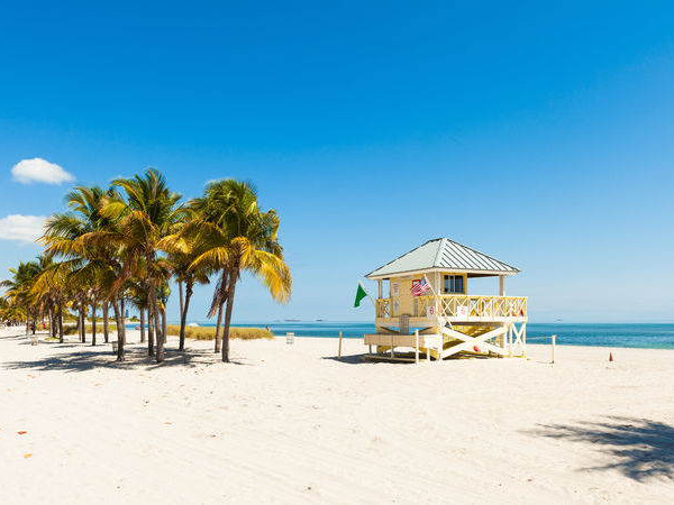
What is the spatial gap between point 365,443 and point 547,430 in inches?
129

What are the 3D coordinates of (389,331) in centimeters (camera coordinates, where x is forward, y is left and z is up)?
(2281, -248, -380)

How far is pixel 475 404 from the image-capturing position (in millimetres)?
10606

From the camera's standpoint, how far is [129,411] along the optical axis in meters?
9.15

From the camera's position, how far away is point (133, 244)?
16.6 m

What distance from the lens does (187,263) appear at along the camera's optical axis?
21093mm

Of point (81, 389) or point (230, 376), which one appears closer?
point (81, 389)

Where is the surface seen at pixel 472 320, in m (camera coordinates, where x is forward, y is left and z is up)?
(20.63, -5.78, -2.92)

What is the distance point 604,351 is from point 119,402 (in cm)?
3187

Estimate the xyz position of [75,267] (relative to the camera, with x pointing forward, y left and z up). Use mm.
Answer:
(18022, 10249, -600)

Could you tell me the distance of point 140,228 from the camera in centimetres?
1644

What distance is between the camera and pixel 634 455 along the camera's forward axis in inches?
271

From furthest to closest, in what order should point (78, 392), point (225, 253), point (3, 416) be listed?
point (225, 253), point (78, 392), point (3, 416)

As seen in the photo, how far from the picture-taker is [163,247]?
1594cm

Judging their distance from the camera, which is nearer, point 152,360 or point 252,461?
point 252,461

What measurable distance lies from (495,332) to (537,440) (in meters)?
14.7

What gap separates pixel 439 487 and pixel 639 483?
7.86ft

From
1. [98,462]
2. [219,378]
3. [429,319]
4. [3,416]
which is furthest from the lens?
[429,319]

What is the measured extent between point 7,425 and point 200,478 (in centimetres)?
443

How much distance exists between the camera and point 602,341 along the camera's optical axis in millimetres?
59727

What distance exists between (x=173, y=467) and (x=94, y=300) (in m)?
28.3

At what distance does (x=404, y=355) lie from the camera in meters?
22.4

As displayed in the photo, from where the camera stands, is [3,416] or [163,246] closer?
[3,416]
